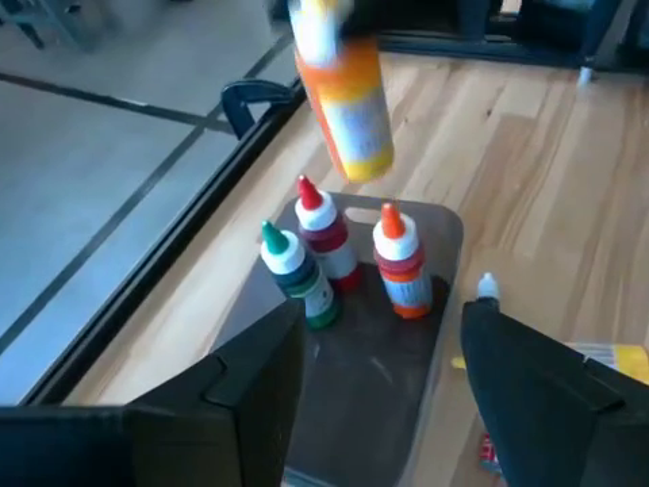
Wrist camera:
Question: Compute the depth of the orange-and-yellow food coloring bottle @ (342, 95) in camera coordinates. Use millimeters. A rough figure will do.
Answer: 181 mm

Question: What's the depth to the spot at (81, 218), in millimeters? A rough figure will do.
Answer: 1966 mm

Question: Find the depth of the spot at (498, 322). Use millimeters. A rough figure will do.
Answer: 88 mm

